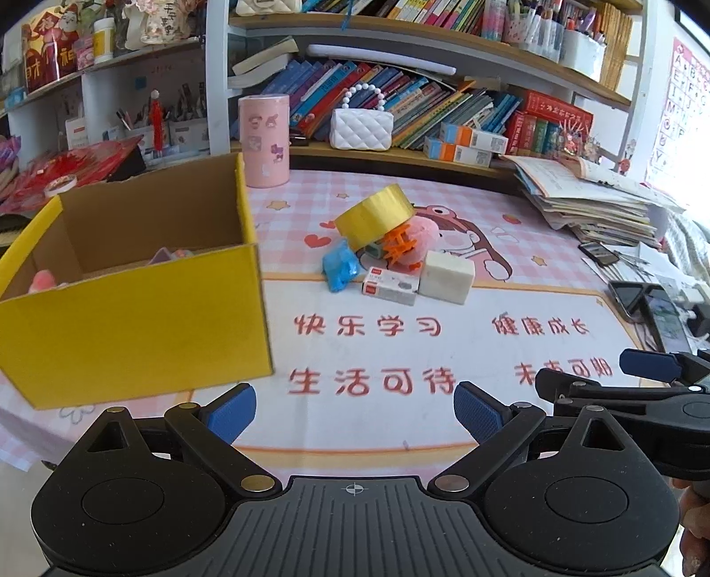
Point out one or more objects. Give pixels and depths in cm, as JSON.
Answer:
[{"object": "gold tape roll", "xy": [375, 215], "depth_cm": 33.5}, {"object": "orange toy", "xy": [400, 244], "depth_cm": 33.9}, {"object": "white block", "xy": [446, 278], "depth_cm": 32.5}, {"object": "small white-and-red box", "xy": [391, 286], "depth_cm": 32.6}, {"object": "blue packet", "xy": [340, 266], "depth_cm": 32.7}, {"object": "yellow cardboard box", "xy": [133, 320], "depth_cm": 17.0}]

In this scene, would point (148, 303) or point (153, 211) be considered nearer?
point (148, 303)

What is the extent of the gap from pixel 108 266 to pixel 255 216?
22.2cm

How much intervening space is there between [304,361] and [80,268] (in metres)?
0.327

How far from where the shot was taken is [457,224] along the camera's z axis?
0.490m

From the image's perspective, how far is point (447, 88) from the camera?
1.963 ft

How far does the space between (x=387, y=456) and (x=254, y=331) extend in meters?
0.124

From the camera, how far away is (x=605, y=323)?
33.9cm

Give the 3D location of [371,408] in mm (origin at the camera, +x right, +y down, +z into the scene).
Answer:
(11, 76, 238)

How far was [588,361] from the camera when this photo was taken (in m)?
0.289

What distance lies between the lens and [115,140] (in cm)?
57.1

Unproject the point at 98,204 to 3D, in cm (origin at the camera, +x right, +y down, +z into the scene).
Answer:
(-29.5, -11.6, 28.0)

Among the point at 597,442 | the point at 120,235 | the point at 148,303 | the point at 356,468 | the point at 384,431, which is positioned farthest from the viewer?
the point at 120,235

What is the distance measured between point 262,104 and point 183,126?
1.285 ft

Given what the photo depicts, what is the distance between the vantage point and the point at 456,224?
0.490 m

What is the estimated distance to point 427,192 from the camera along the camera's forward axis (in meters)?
0.581

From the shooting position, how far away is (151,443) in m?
0.079

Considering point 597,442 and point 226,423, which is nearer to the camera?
point 597,442
